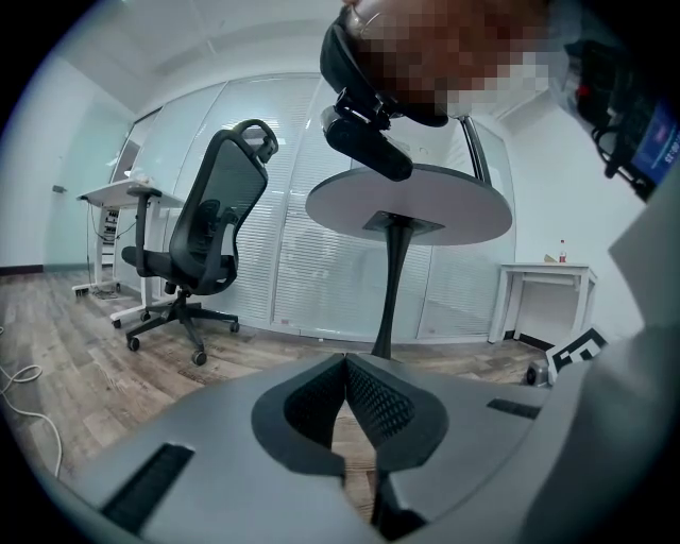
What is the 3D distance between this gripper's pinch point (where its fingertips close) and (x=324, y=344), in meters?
0.940

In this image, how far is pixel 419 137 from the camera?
0.589 m

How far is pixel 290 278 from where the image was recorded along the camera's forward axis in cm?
102.4

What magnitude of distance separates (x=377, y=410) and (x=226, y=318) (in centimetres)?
110.6

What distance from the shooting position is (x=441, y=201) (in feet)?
1.152

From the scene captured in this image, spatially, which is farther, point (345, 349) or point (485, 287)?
point (485, 287)

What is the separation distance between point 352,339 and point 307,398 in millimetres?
1080

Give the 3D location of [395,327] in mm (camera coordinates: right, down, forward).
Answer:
(380, 395, 1107)

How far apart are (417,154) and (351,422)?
1.110 metres

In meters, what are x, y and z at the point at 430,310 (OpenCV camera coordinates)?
(0.670, 0.286, 1.131)

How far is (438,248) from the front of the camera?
3.642ft

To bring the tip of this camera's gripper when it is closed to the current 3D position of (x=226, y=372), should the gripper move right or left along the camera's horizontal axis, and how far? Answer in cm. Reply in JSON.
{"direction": "left", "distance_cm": 49.8}

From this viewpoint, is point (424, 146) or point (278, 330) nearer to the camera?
point (424, 146)

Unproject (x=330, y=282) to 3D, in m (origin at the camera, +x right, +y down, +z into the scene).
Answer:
(-0.083, 0.055, 1.046)

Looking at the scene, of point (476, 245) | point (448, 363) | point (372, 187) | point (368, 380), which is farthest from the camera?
point (476, 245)

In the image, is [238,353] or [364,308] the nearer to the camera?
[238,353]

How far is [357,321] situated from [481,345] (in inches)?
45.74

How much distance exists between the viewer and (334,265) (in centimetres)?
104.2

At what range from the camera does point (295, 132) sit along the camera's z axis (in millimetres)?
947

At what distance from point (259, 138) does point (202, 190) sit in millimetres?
396

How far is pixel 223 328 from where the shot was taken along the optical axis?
0.870 meters

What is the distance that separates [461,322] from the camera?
1.169m

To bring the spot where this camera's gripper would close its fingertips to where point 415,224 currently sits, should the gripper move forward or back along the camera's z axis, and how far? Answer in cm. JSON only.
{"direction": "forward", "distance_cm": 46.2}

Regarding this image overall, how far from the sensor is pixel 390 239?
0.640 metres

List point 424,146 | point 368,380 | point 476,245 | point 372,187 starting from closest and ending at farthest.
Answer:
point 368,380 < point 372,187 < point 424,146 < point 476,245

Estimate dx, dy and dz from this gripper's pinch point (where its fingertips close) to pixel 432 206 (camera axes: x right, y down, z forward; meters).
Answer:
(0.240, -0.240, 0.283)

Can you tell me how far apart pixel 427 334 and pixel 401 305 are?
1.160 feet
